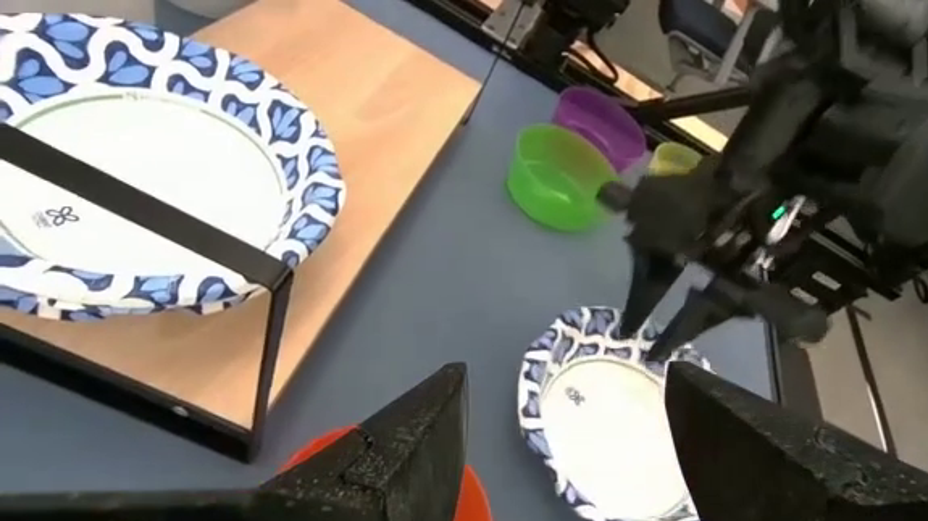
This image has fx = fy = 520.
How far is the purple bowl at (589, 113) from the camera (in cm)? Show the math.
Physical size ≈ 12.6 cm
Opposite edges: (561, 94), (643, 156)
Size in pixels = √((643 - 561)² + (156 - 94)²) = 103 px
Distance = focal length × physical size / size in pixels = 520 × 12.6 / 103 = 63.6 cm
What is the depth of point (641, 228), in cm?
33.3
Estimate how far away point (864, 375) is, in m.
2.313
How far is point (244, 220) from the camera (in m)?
0.289
